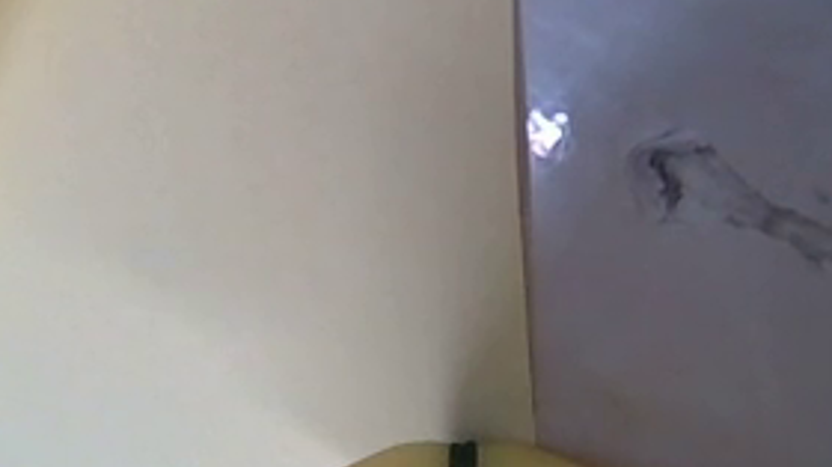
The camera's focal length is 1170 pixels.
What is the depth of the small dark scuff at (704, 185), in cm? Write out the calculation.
Physical size ≈ 1.3 cm
Edge pixels: (628, 162), (830, 223)
Size in the image = √((830 - 628)² + (223 - 162)²) = 211 px
Distance from the camera = focal length · physical size / size in the image = 1170 · 1.3 / 211 = 7.2 cm
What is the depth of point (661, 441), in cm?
8.3
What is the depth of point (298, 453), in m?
0.104
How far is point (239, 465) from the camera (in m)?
0.109
